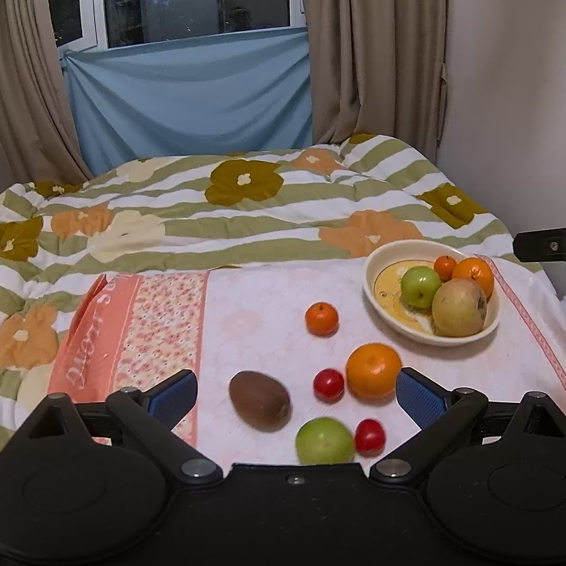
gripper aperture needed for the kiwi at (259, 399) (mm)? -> 68
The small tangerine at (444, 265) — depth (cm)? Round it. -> 44
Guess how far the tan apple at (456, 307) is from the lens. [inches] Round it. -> 13
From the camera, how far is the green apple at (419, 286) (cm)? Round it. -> 39
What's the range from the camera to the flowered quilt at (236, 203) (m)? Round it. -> 0.95
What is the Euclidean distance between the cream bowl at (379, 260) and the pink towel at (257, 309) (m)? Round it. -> 0.19
